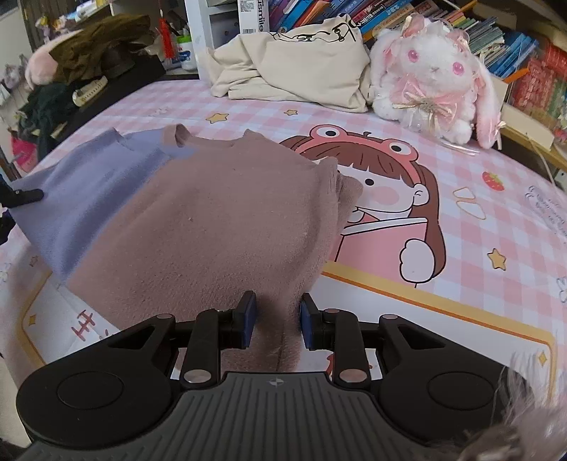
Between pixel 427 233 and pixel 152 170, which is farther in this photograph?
pixel 152 170

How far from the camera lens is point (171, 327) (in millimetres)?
82

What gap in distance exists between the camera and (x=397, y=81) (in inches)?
11.57

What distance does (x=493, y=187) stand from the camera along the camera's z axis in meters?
0.250

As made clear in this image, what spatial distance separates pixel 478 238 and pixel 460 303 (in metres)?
0.082

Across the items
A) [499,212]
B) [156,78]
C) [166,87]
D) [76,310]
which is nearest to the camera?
[76,310]

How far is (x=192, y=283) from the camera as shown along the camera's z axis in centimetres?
15.5

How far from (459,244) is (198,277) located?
22.3cm

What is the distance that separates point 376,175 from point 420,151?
0.095 metres

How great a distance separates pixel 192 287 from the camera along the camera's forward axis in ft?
0.504

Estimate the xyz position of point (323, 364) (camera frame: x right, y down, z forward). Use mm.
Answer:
(31, 82, 154)

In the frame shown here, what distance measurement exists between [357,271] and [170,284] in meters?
0.135

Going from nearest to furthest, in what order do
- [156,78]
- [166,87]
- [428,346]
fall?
[428,346]
[166,87]
[156,78]

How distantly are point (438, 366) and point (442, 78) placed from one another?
1.141ft

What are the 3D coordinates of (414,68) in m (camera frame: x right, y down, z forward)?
(0.185, -0.220, 0.259)

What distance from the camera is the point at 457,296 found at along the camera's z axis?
0.172 metres

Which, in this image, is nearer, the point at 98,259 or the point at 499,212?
the point at 98,259

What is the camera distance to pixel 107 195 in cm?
22.8

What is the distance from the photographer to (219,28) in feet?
1.534

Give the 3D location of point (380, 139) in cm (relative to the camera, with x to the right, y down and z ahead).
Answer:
(13.8, -12.6, 31.0)

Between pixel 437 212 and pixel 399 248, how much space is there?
71mm

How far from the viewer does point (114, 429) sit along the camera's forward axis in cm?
3.5

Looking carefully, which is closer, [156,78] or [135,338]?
[135,338]
